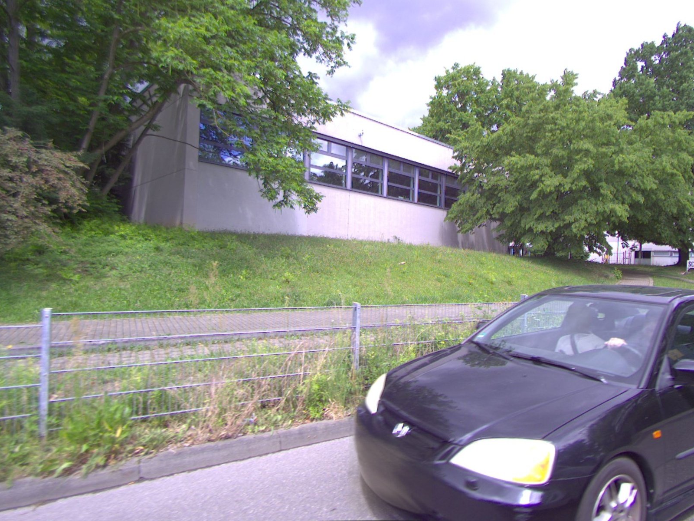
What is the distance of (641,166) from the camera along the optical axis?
21505mm

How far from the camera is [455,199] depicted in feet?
88.7

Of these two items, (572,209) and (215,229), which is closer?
(215,229)

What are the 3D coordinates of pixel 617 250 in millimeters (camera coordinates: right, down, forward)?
(46111, -1586, 69939)

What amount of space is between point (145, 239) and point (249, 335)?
789cm

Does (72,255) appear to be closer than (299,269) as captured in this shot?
Yes

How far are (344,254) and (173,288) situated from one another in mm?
6554

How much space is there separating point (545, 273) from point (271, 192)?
13.7 metres

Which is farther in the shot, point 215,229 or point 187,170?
point 187,170

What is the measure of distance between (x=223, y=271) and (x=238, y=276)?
2.19 feet

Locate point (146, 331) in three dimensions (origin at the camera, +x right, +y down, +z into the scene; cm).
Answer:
(-320, 109, 711)

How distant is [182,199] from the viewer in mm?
19405

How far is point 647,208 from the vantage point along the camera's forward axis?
24534mm

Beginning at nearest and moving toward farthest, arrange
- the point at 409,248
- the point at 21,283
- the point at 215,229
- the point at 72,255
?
the point at 21,283, the point at 72,255, the point at 215,229, the point at 409,248

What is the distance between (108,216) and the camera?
16503 millimetres

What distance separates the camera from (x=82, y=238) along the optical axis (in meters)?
12.9

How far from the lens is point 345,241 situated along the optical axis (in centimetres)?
1832

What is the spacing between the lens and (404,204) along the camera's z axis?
28.7 m

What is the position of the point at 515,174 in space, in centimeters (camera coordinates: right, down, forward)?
(1107, -542, 2743)

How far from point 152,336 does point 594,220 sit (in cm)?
2153

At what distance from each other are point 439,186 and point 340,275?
65.4 ft

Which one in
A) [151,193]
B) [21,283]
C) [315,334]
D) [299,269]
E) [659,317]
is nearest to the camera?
[659,317]

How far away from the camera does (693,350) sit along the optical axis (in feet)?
9.40
